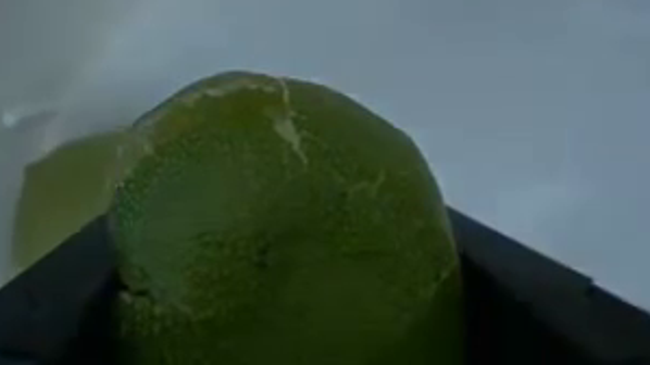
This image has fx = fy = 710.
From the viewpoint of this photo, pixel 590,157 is 6.8 in away.
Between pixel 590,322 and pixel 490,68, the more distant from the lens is pixel 490,68.
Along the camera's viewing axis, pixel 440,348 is 3.2 in out.
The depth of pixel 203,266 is 2.9 in.
